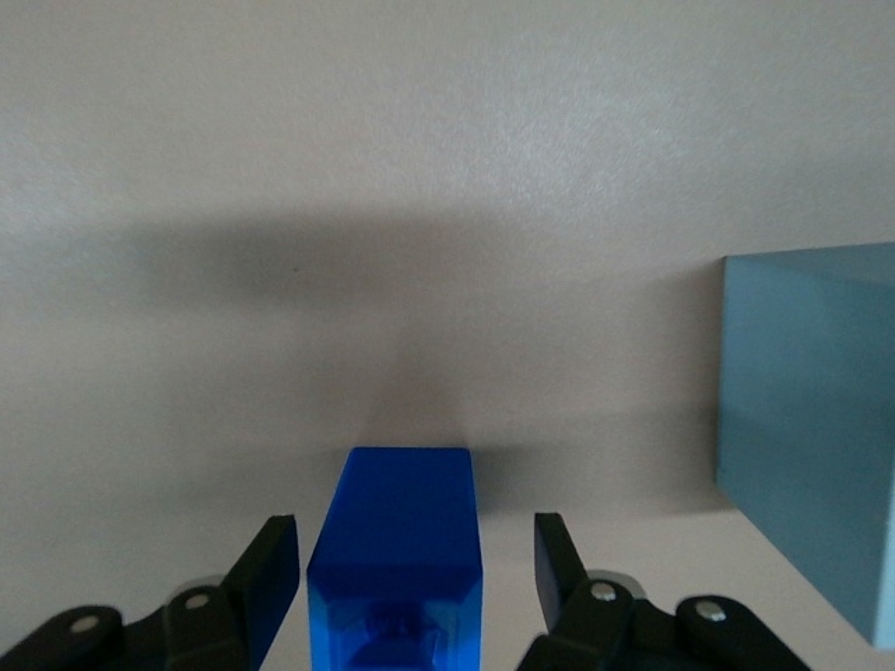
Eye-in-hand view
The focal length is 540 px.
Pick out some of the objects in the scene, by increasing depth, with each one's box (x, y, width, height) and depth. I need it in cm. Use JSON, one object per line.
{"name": "blue block", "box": [308, 447, 174, 224], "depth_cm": 12.2}
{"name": "blue block", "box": [717, 243, 178, 406], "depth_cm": 14.6}

